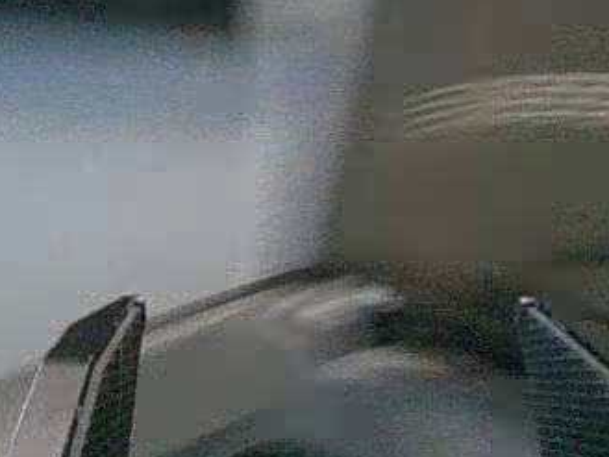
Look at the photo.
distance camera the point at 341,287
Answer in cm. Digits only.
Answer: 44.8
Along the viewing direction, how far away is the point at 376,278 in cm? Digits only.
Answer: 43.6
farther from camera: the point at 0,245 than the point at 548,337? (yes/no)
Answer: yes
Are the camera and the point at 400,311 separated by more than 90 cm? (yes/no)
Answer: no
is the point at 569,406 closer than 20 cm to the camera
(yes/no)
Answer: yes
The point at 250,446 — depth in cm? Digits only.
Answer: 44.7
